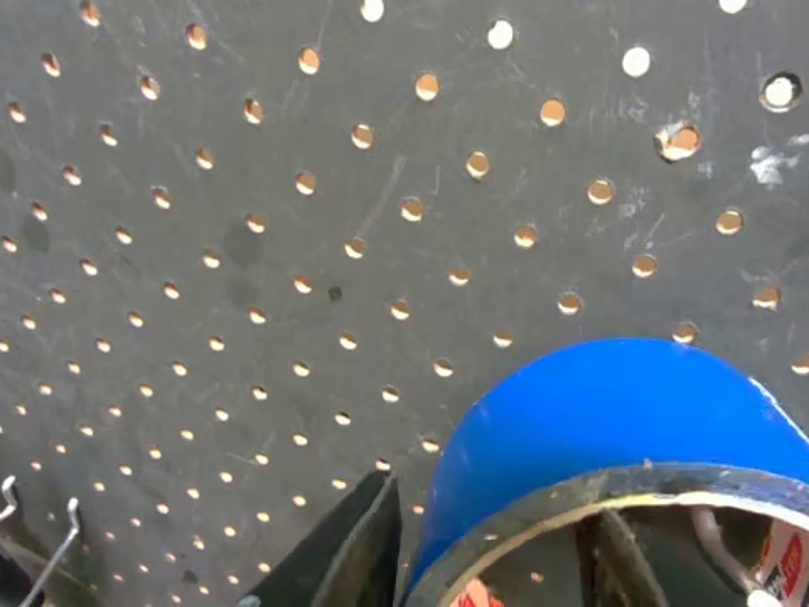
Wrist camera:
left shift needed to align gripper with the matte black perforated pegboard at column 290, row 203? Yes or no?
Yes
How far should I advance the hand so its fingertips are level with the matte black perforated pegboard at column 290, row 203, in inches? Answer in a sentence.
The approach depth from the fingertips to the matte black perforated pegboard at column 290, row 203 is about 2.2 inches.
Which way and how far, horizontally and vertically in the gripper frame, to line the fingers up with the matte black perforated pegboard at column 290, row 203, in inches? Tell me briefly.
Go 1.9 inches left and 1.3 inches up.
